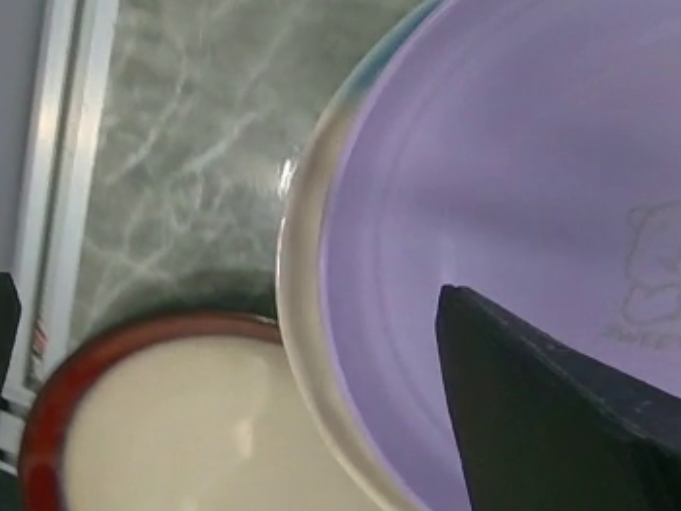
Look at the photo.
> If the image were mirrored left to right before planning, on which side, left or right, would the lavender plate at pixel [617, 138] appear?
left
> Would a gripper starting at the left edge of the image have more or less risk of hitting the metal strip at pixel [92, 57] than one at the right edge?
more
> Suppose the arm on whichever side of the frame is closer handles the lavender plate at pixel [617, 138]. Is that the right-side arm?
yes
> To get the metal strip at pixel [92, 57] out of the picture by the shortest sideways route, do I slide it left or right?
left
